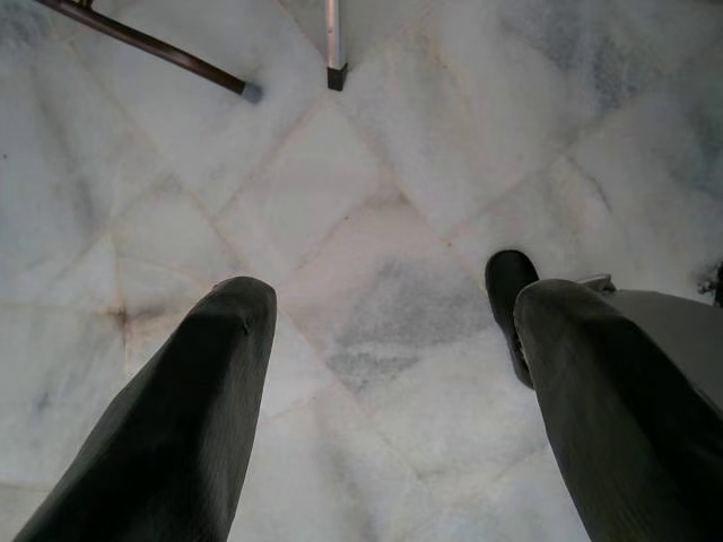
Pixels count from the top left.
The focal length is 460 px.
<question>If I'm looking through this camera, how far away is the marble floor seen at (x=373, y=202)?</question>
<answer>Roughly 652 millimeters.</answer>
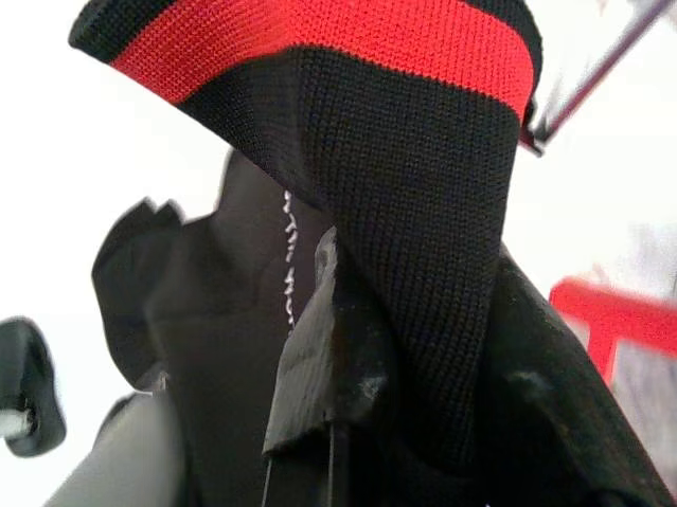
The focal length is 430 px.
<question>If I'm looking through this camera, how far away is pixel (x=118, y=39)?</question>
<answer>Roughly 71 millimeters.</answer>
